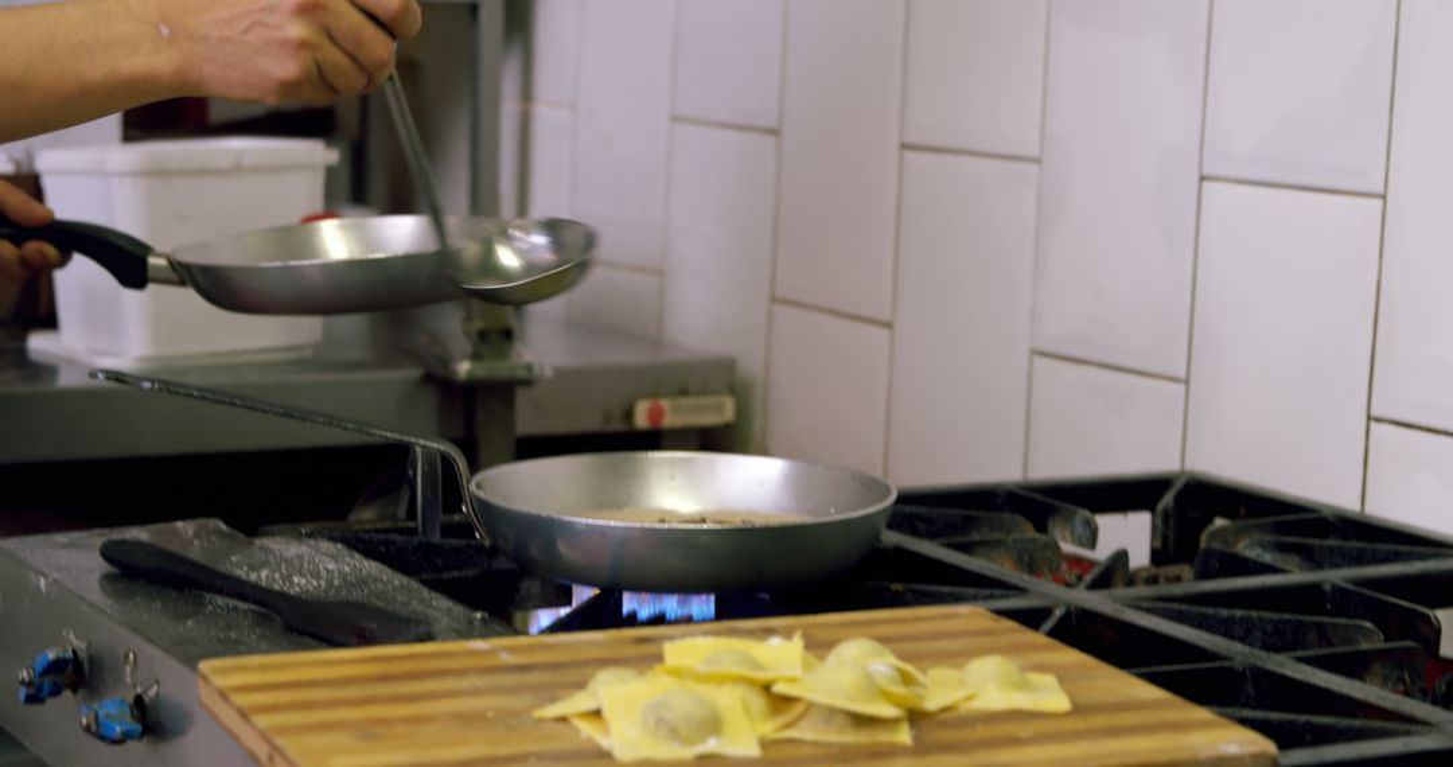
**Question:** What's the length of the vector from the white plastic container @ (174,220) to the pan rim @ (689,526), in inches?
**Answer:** 37.9 in

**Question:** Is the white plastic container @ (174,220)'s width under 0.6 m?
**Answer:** yep

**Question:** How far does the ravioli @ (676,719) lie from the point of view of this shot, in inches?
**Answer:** 54.2 in

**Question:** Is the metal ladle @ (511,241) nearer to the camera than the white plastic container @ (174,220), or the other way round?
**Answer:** the metal ladle

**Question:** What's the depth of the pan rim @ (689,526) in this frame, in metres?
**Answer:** 1.597 m

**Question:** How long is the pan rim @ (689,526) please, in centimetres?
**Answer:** 25.6 cm

